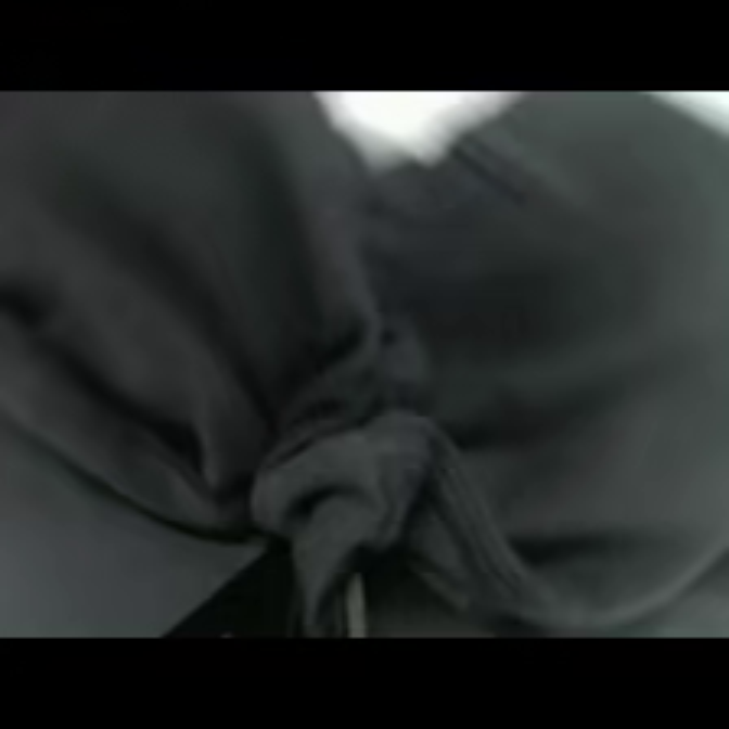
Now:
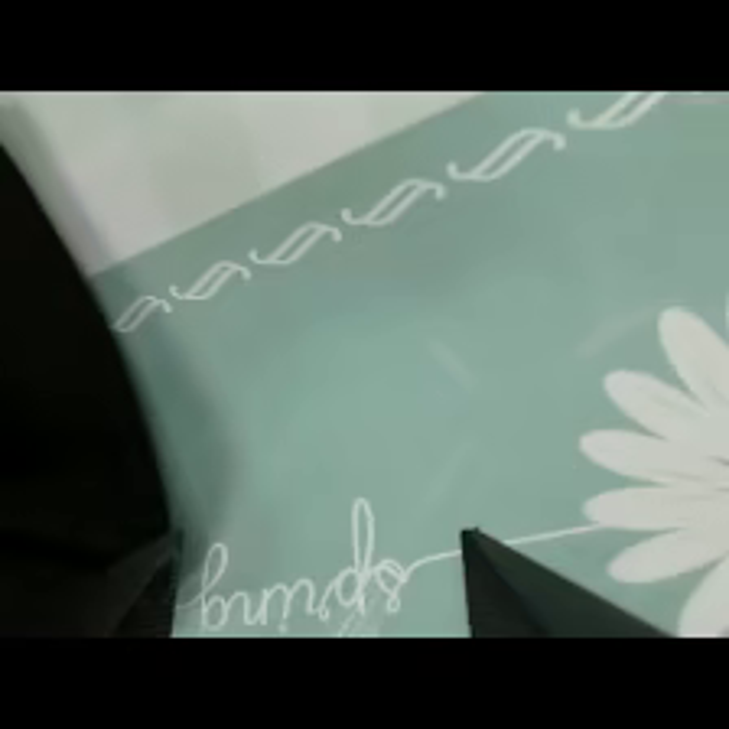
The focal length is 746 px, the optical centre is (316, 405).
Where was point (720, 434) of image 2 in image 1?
out of view
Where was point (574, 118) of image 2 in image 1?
out of view
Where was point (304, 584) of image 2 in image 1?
out of view
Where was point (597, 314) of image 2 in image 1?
out of view
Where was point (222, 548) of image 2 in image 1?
out of view
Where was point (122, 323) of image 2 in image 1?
out of view
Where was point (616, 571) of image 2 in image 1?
out of view
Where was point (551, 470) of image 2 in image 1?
out of view
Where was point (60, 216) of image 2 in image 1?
out of view
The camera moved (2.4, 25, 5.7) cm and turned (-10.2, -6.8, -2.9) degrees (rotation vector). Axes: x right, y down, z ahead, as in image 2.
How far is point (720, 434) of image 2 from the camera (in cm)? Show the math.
Same point in image 1: out of view, so can't triangulate
Depth ≈ 20.8 cm
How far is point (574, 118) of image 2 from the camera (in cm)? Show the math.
Same point in image 1: out of view, so can't triangulate
Depth ≈ 20.5 cm
